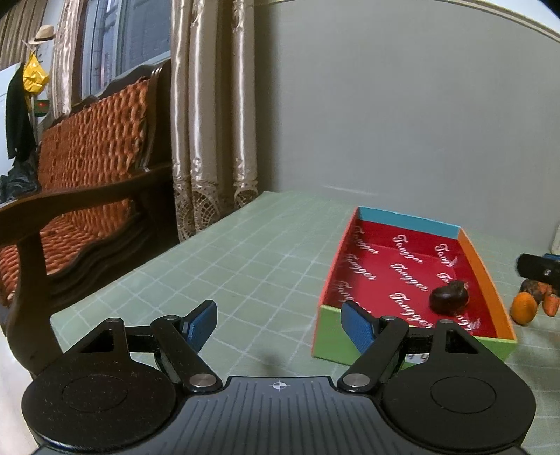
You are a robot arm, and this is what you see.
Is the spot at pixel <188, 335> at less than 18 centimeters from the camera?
Yes
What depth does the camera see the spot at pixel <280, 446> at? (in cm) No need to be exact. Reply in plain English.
Close to 4 centimeters.
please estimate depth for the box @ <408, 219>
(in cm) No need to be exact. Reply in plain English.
I'd say 34 centimeters.
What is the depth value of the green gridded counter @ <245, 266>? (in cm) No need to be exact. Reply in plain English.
The depth is 32 centimeters.
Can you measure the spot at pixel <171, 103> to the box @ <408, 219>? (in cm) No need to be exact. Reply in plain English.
Approximately 55 centimeters.
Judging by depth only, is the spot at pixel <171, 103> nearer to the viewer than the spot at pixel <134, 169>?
Yes
